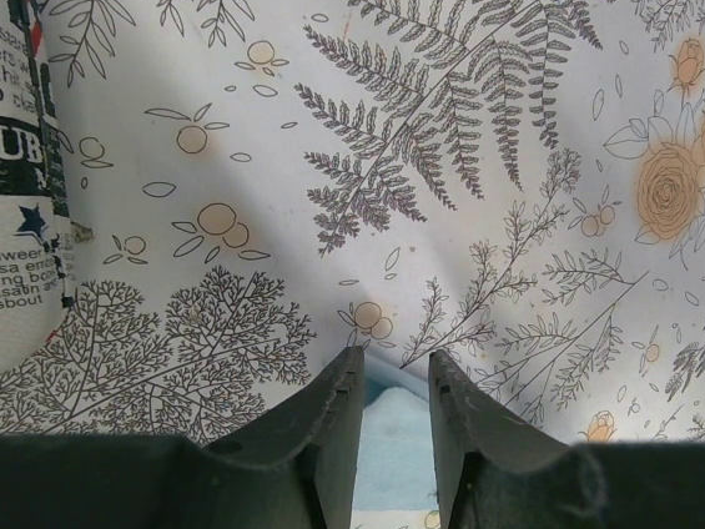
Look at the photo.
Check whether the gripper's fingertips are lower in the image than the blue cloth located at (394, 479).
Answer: No.
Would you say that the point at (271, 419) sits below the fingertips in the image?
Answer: Yes.
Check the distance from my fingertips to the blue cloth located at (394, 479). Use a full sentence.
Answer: The straight-line distance between the gripper tips and the blue cloth located at (394, 479) is 6.8 centimetres.
